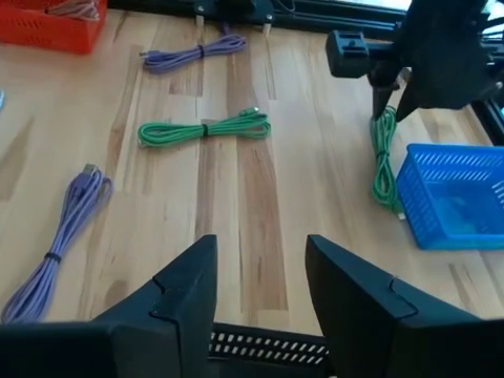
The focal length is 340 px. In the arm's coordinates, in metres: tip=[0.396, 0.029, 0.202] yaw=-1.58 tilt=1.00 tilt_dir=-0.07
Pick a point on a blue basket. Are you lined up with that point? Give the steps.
Blue basket: pixel (481, 200)
Where the gripper would land if lowered vertically: (222, 363)
Offset right in the image ≈ 0.312 m
Offset up in the image ≈ 0.184 m
Image right, in the arm's axes = (cos(yaw), sin(yaw)) = (cos(-1.58), sin(-1.58)) = (-0.009, -1.000)
Image up, in the arm's axes = (-sin(yaw), cos(yaw)) = (1.000, -0.009)
Move = offset right * image right + offset up * image up = 0.312 * (-0.009, -1.000) + 0.184 * (1.000, -0.009) = (0.181, -0.314) m
New position = tip + move = (0.396, 0.029) + (0.181, -0.314) = (0.577, -0.285) m
Length of the move = sqrt(0.181^2 + (-0.314)^2) = 0.362 m
Lined up (within 0.02 m)? 0.362 >= 0.02, so no
